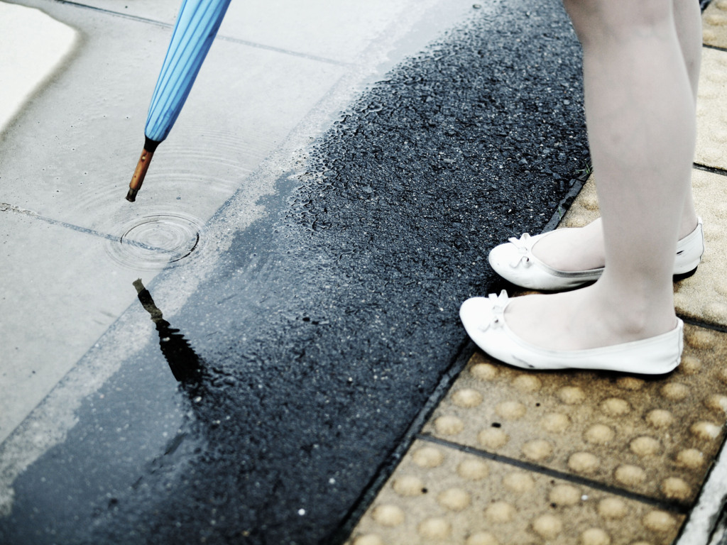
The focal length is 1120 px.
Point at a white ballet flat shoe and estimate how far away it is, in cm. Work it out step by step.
Location: (536, 358)
Endpoints: (463, 325), (677, 364)
Size in pixels = √((677 − 463)² + (364 − 325)²) = 218 px
Real size ≈ 24.0 cm
Distance = focal length × real size ÷ size in pixels = 1120 × 24.0 ÷ 218 = 123.3 cm
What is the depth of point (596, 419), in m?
1.20
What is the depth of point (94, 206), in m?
1.46
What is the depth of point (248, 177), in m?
1.53
